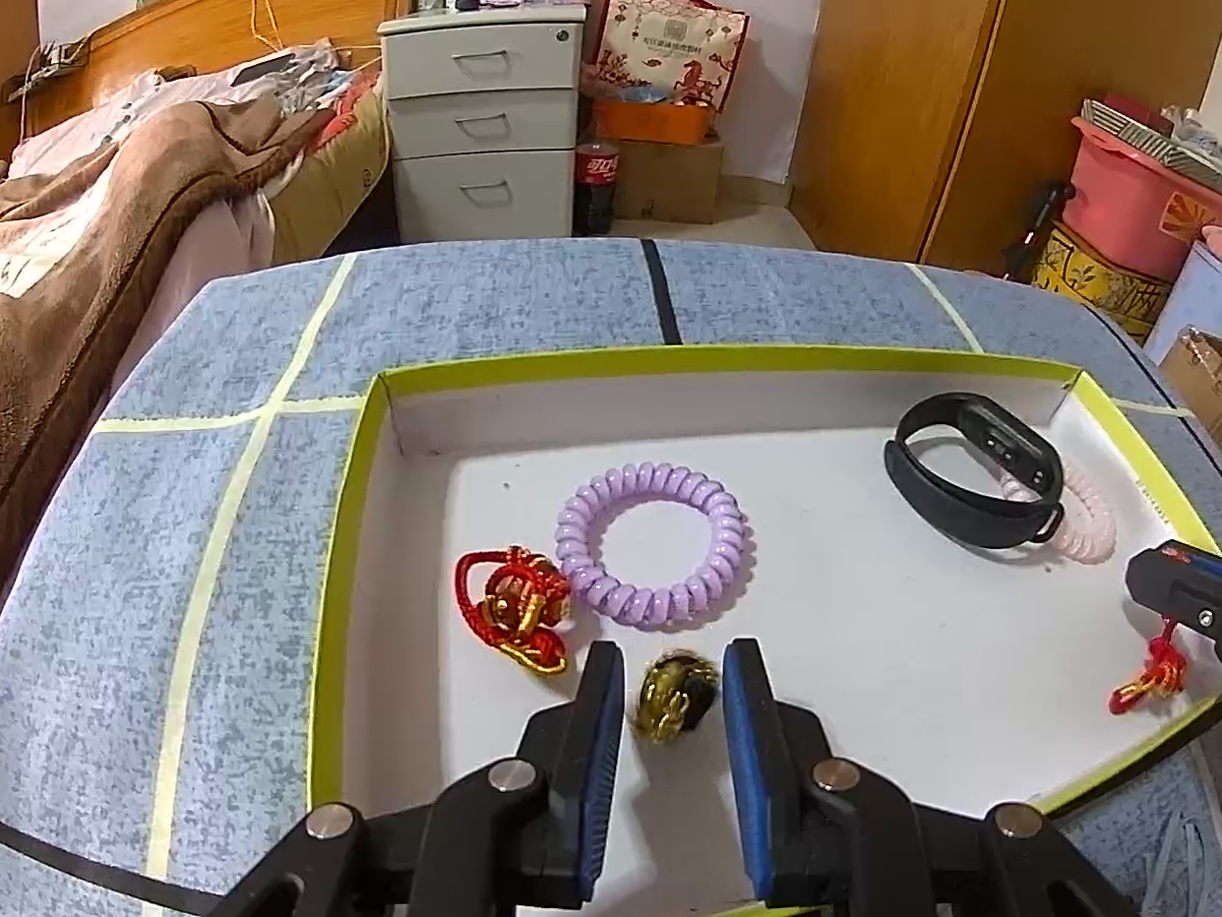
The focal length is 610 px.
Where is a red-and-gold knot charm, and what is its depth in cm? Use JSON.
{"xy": [516, 608], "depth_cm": 13.4}
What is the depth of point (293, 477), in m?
0.17
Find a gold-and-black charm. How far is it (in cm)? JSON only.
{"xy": [674, 693], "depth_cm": 13.0}
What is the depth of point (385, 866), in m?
0.06
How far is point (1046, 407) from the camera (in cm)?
22.8
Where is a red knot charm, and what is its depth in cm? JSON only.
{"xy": [1150, 671], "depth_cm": 14.3}
